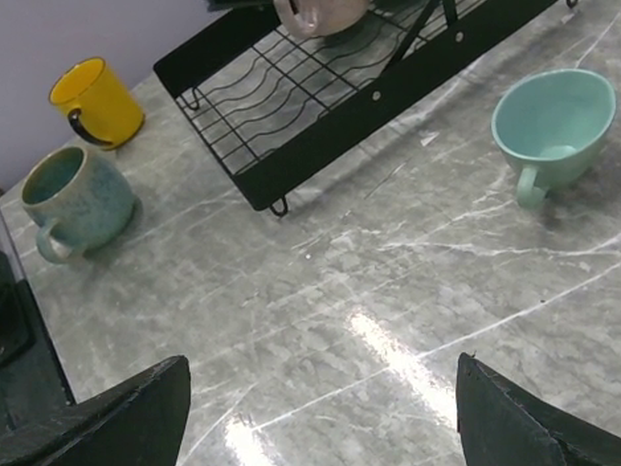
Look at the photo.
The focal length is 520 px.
Can you estimate how far the teal mug at (80, 200) is from the small teal cup at (554, 118)?
Around 466 mm.
Does the yellow mug at (99, 109) surpass 300 mm in width?
No.
Width across the teal mug at (80, 200), please.
Around 104 mm.
Given the yellow mug at (99, 109) and the teal mug at (80, 200), return the one closer to the camera.
The teal mug.
